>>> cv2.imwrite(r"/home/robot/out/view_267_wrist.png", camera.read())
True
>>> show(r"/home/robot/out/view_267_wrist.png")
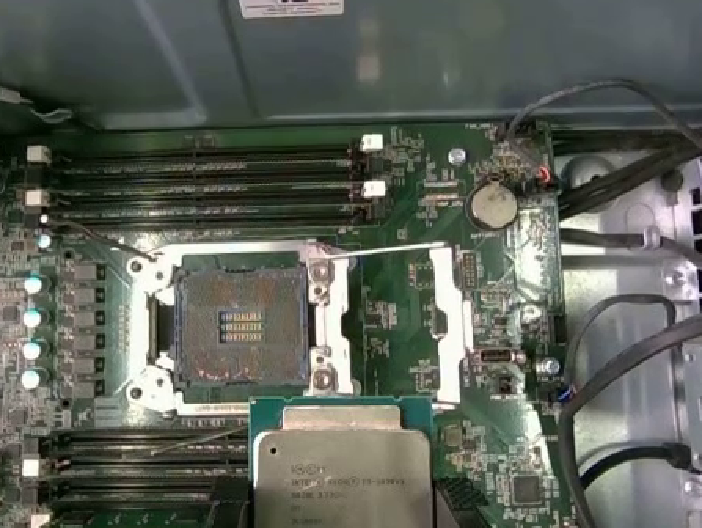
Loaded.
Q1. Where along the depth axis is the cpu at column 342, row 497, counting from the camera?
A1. 0.143 metres.

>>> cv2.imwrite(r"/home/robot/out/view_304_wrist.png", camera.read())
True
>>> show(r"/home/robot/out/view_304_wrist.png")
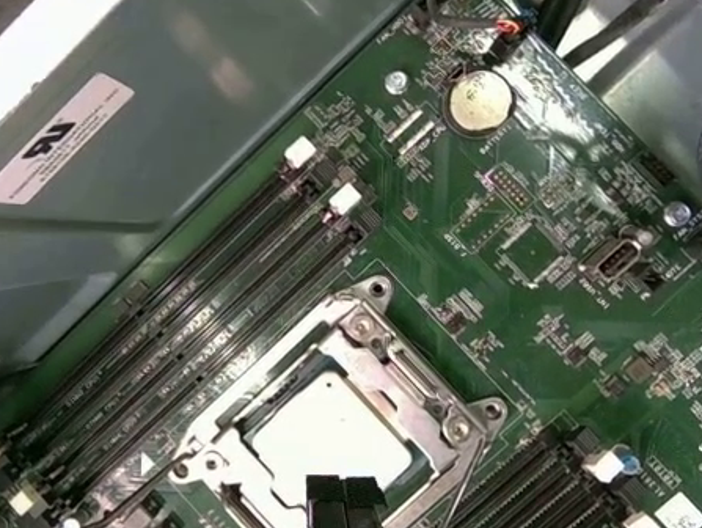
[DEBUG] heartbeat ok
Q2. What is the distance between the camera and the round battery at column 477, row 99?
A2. The camera is 0.204 metres from the round battery at column 477, row 99.

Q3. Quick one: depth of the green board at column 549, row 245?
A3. That's 0.212 metres.

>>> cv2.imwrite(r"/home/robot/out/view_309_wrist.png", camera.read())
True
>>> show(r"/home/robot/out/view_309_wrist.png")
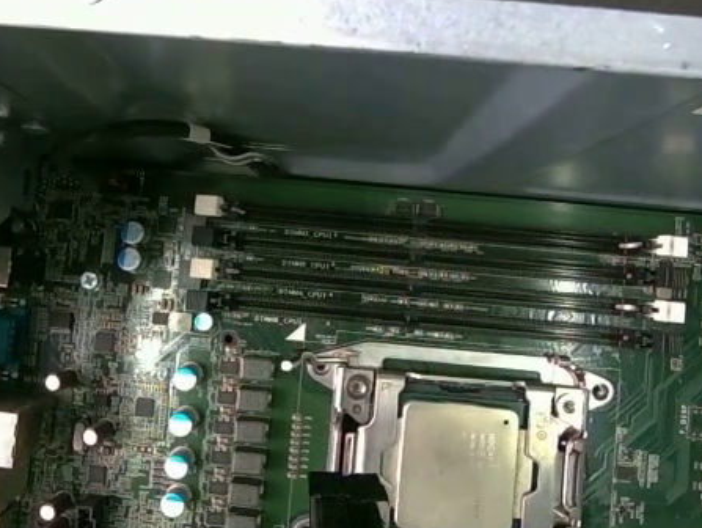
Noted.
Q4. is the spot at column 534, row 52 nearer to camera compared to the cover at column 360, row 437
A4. yes

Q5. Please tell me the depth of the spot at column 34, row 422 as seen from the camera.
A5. It's roughly 0.194 metres from the lens.

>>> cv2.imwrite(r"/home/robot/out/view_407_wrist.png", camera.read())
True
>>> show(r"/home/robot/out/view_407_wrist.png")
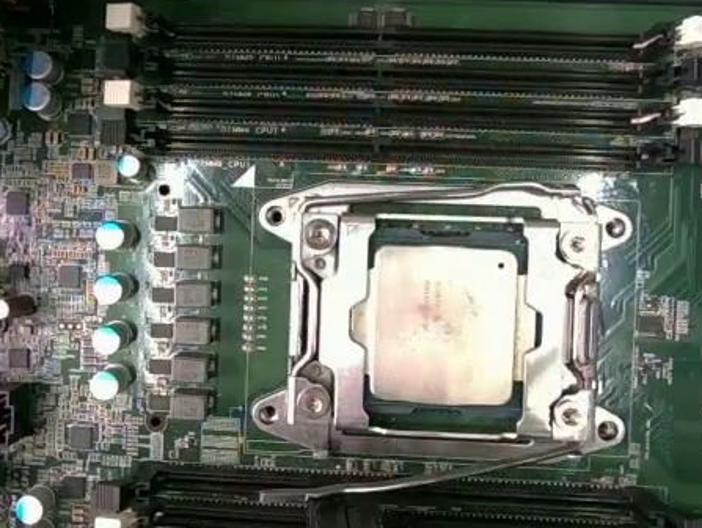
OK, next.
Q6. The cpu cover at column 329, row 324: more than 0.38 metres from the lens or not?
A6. no

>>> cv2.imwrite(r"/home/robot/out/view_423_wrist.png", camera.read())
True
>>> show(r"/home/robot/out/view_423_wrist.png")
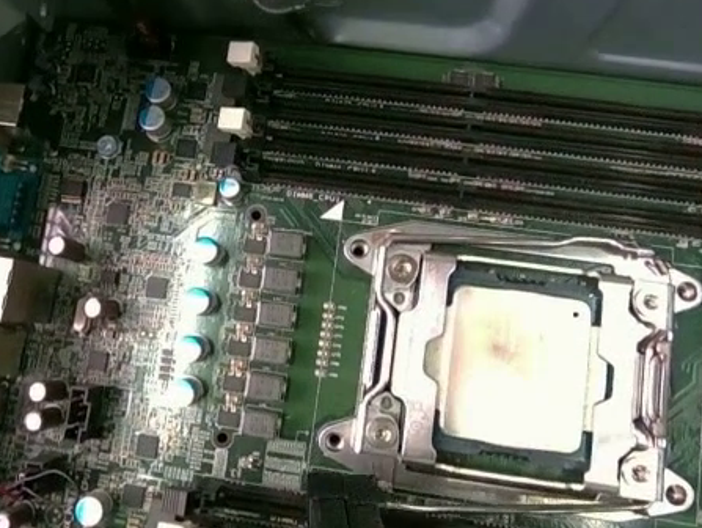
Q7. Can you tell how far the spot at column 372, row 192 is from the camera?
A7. Close to 0.188 metres.

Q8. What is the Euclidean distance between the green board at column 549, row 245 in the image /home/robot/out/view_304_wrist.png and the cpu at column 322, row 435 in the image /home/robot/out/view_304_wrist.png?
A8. It comes to 0.098 metres.

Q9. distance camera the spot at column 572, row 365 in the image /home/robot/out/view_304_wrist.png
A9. 0.214 metres.

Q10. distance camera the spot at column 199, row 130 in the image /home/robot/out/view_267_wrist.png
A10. 0.281 metres.

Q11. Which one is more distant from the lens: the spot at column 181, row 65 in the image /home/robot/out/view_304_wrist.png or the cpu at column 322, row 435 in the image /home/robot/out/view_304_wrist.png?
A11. Farther: the cpu at column 322, row 435 in the image /home/robot/out/view_304_wrist.png

